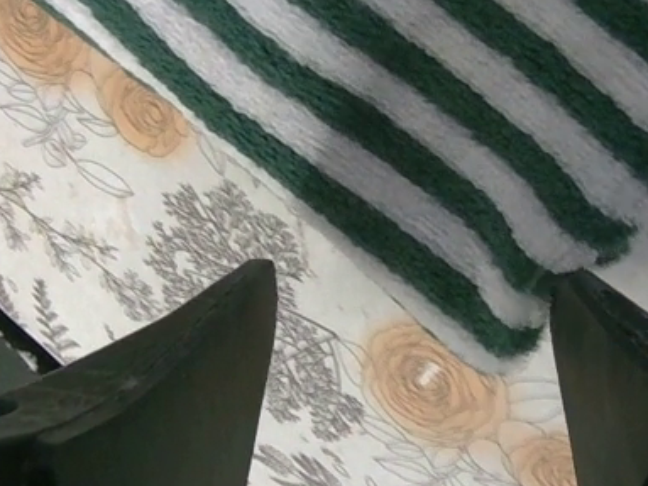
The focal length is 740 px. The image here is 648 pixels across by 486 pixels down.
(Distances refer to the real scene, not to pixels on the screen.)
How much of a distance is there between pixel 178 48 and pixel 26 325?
0.144m

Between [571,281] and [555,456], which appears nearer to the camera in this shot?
[571,281]

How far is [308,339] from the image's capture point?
0.210m

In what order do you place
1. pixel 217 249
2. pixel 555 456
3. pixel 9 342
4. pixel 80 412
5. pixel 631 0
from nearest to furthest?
1. pixel 80 412
2. pixel 631 0
3. pixel 555 456
4. pixel 217 249
5. pixel 9 342

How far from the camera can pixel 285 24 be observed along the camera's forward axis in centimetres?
15.4

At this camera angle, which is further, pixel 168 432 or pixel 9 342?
pixel 9 342

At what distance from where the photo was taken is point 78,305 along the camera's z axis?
10.00 inches

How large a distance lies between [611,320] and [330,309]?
106 mm

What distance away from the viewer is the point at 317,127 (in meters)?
0.164

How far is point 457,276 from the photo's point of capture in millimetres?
165

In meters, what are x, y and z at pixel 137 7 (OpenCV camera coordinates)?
(-0.042, -0.054, 0.171)

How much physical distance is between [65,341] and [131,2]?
0.449 ft

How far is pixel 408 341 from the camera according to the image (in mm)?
193

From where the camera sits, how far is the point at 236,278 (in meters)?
0.133

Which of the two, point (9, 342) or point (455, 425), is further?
point (9, 342)

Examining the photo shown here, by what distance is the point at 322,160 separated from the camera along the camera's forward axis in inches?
6.57

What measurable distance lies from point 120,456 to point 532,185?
0.101 metres

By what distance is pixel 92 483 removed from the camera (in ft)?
0.232

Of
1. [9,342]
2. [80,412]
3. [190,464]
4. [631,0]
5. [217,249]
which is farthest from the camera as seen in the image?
[9,342]

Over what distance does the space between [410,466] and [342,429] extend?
0.022 meters

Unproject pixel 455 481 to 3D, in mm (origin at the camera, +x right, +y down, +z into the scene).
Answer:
(38, 67, 208)

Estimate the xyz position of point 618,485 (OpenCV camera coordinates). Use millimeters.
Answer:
(39, 32, 96)
